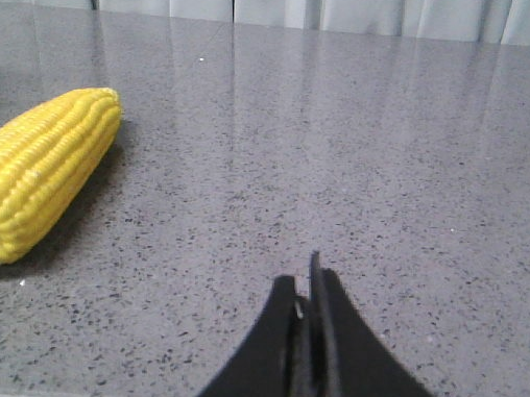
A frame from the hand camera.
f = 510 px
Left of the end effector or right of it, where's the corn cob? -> left
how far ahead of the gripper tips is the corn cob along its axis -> roughly 0.131 m
